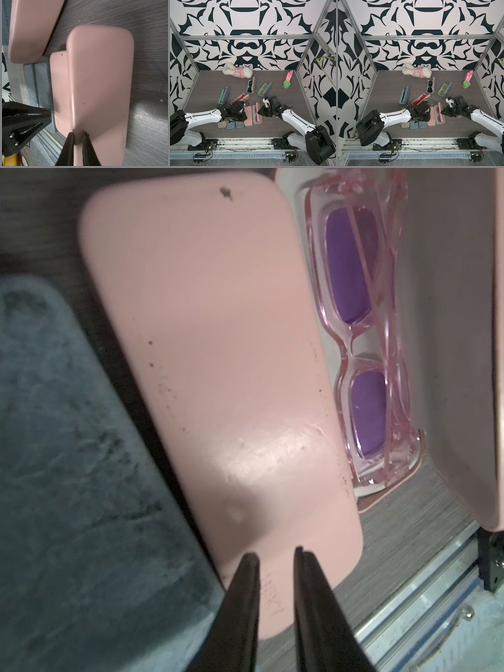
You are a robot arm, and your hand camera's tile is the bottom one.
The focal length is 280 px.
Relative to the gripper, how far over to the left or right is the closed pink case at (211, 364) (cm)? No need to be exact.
left: 2 cm
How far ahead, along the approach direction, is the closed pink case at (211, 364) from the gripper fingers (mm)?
21 mm
